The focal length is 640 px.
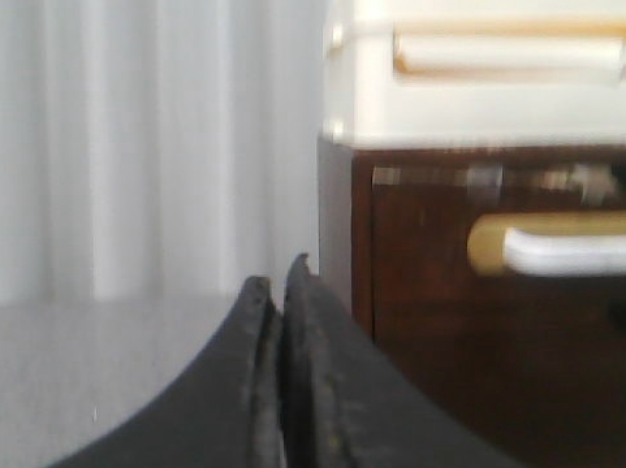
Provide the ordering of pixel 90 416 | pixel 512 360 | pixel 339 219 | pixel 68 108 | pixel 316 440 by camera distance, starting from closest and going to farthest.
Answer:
pixel 316 440, pixel 512 360, pixel 339 219, pixel 90 416, pixel 68 108

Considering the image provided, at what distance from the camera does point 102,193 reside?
80.1cm

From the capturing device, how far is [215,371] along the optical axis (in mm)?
80

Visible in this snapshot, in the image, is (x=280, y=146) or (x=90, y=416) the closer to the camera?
(x=90, y=416)

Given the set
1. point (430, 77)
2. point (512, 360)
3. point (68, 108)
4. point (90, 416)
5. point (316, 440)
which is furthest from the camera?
point (68, 108)

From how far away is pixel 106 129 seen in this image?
781 millimetres

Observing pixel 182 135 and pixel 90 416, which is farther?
pixel 182 135

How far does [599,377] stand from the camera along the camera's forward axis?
40.3cm

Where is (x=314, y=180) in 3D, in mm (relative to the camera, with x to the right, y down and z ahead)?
(2, -70, 823)

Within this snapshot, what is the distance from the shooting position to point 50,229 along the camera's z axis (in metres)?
0.807

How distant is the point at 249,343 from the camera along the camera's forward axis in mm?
89

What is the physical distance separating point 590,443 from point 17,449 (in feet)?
1.256

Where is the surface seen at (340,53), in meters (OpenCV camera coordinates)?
(0.019, -0.124, 0.432)

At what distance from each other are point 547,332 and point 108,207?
1.903ft

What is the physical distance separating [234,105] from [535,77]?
48.0cm

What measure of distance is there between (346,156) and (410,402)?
32.4 centimetres

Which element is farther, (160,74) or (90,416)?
(160,74)

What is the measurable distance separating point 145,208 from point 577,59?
1.892 ft

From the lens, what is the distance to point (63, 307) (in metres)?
0.810

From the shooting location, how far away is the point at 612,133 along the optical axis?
378mm

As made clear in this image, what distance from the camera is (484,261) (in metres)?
0.382

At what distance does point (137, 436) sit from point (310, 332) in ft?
0.114

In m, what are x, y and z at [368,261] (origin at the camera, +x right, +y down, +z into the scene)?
(0.033, 0.016, 0.384)
